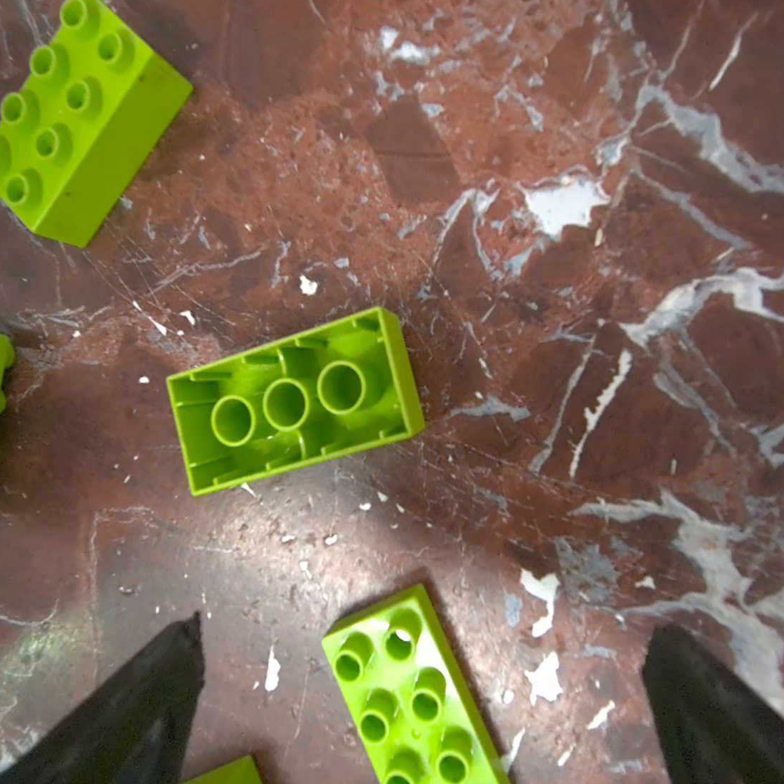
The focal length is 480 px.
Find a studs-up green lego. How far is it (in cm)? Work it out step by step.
Location: (95, 105)
Edges: (15, 213), (135, 36)
Apparent span = √((135 − 15)² + (213 − 36)²) = 214 px
Physical span ≈ 6.1 cm
Depth = focal length × physical span ÷ apparent span = 480 × 6.1 ÷ 214 = 13.7 cm
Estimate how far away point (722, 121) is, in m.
0.126
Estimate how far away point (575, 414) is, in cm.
13.3
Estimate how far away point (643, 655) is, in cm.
13.0
